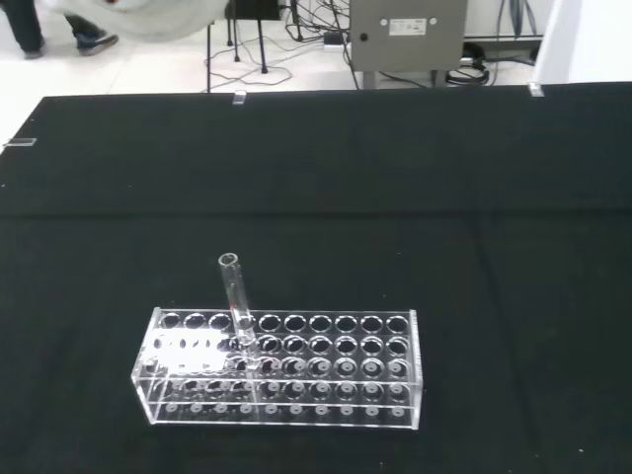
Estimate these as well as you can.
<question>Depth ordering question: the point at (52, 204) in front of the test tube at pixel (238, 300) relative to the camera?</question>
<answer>No</answer>
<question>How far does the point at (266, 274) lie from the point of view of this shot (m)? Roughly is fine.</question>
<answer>About 0.71 m.</answer>
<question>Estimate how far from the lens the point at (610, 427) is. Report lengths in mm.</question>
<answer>Estimated at 550 mm.</answer>
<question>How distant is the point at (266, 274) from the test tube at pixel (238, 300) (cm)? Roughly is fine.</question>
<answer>The distance is about 18 cm.</answer>
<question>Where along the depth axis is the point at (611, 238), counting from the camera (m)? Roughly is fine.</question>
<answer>Looks like 0.74 m.</answer>
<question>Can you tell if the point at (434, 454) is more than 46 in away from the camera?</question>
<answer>No</answer>
